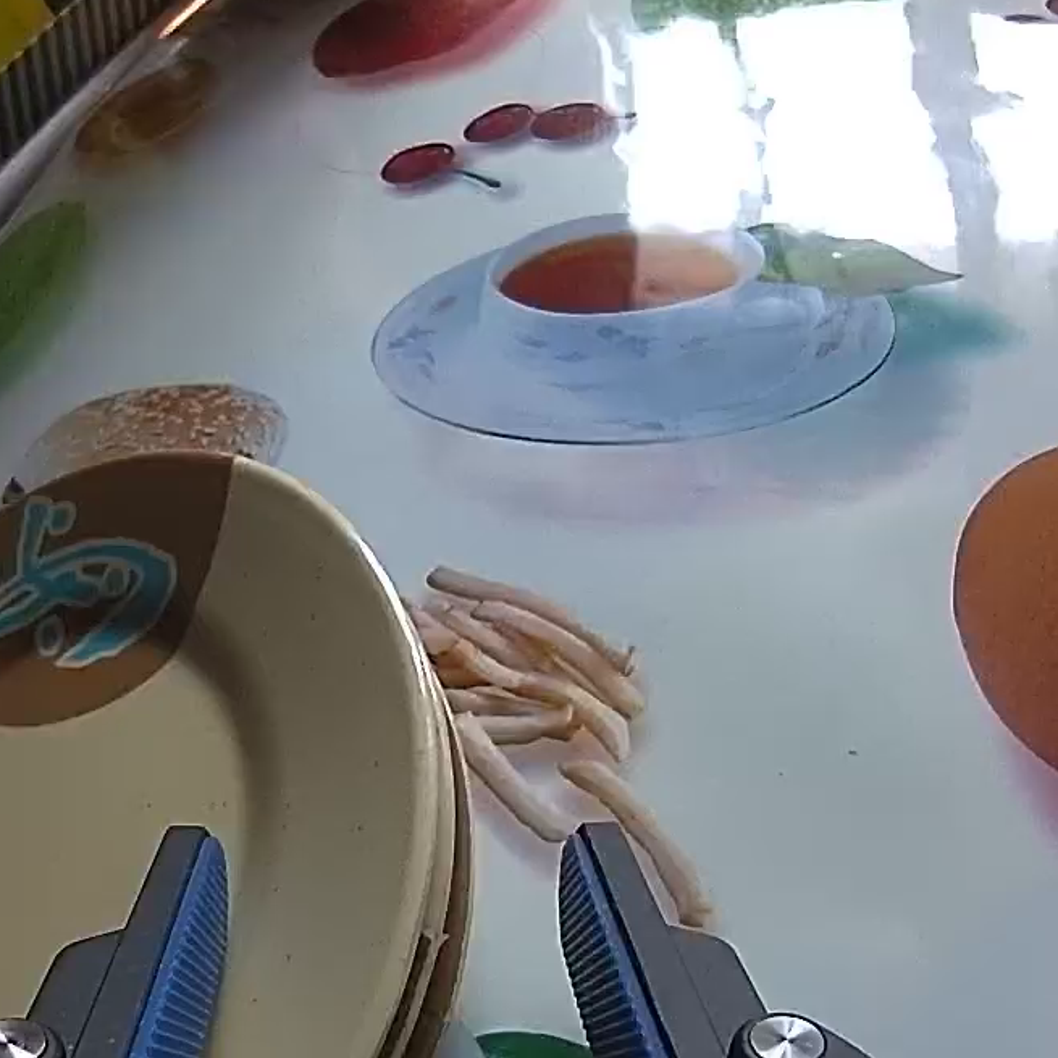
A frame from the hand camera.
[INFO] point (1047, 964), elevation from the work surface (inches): 0
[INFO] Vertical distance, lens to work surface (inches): 5
